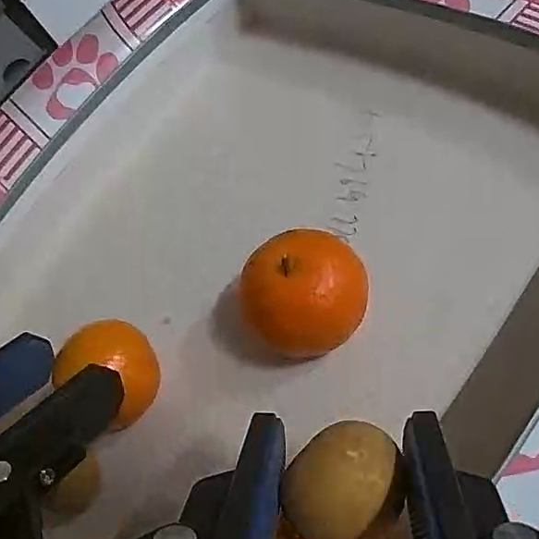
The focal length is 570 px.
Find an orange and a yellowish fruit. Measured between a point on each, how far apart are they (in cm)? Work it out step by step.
Orange: at (305, 288), depth ≈ 15.2 cm
Yellowish fruit: at (341, 485), depth ≈ 10.6 cm
Difference across the image ≈ 3.9 cm
Depth difference = 15.2 - 10.6 = 4.6 cm
Distance = sqrt(difference across the image^2 + depth difference^2) = sqrt(3.9^2 + 4.6^2) = 6.0 cm
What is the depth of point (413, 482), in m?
0.102
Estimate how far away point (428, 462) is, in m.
0.102
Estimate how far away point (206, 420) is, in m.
0.176
